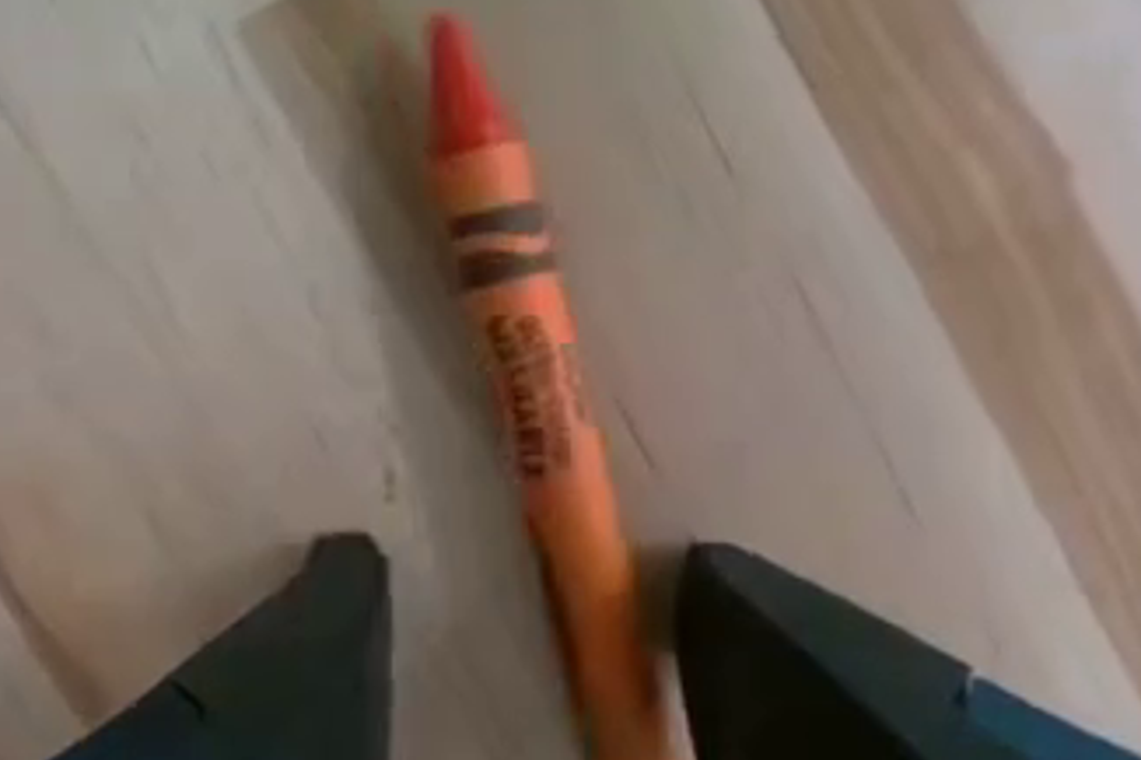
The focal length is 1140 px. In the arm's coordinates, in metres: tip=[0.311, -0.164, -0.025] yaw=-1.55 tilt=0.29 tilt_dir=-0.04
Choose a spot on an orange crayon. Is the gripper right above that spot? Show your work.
Orange crayon: pixel (540, 422)
Where the gripper would land: (548, 577)
Error right in the image: about -0.003 m
Error up in the image: about 0.017 m
Image right, in the arm's axes = (cos(yaw), sin(yaw)) = (cos(-1.55), sin(-1.55)) = (0.021, -1.000)
Image up, in the arm's axes = (-sin(yaw), cos(yaw)) = (1.000, 0.021)
Move = error right * image right + error up * image up = -0.003 * (0.021, -1.000) + 0.017 * (1.000, 0.021) = (0.017, 0.003) m
Goal = tip + move = (0.311, -0.164) + (0.017, 0.003) = (0.328, -0.161) m
Length of the move = sqrt(0.017^2 + 0.003^2) = 0.017 m
Lined up (within 0.02 m)? 0.017 < 0.02, so yes
